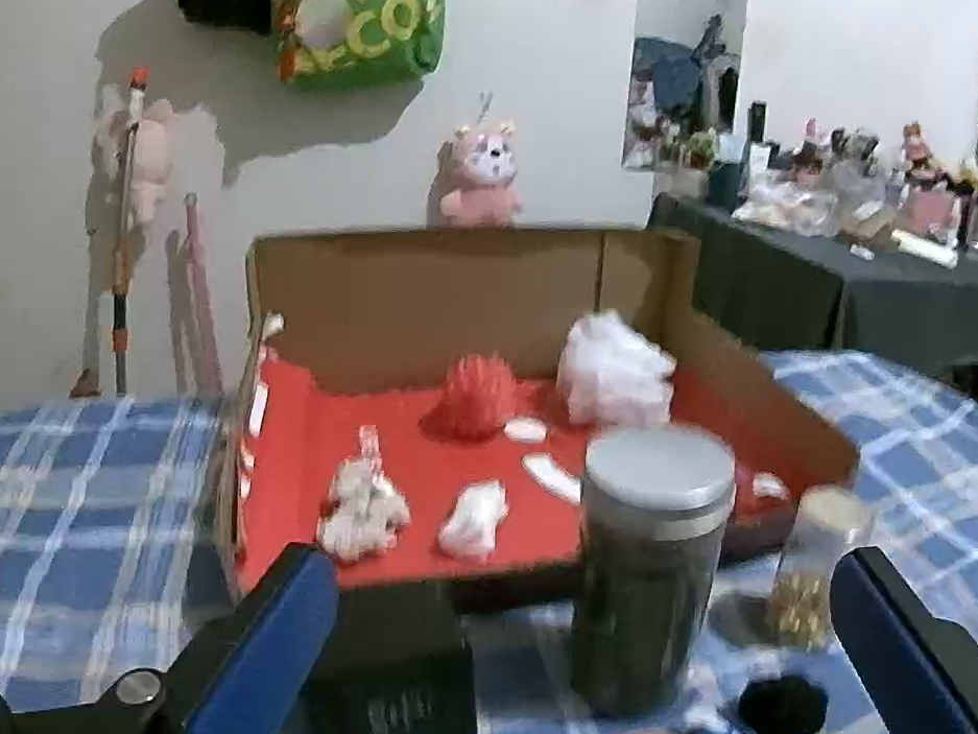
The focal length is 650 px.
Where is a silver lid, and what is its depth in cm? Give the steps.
Position in the image: (660, 466)
Endpoints: (586, 469), (734, 469)
Apparent span = 734 - 586 = 148 px
Real span ≈ 5.5 cm
Depth = focal length × real span / apparent span = 650 × 5.5 / 148 = 24.2 cm
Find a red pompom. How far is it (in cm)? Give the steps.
Position in the image: (471, 395)
Endpoints: (477, 355), (477, 439)
Apparent span = 439 - 355 = 84 px
Real span ≈ 6.0 cm
Depth = focal length × real span / apparent span = 650 × 6.0 / 84 = 46.4 cm
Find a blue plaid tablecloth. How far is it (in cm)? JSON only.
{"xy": [62, 542], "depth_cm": 30.0}
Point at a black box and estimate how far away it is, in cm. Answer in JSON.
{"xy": [391, 689], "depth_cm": 21.0}
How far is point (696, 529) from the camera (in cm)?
22.0
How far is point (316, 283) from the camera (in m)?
0.47
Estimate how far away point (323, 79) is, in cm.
105.5
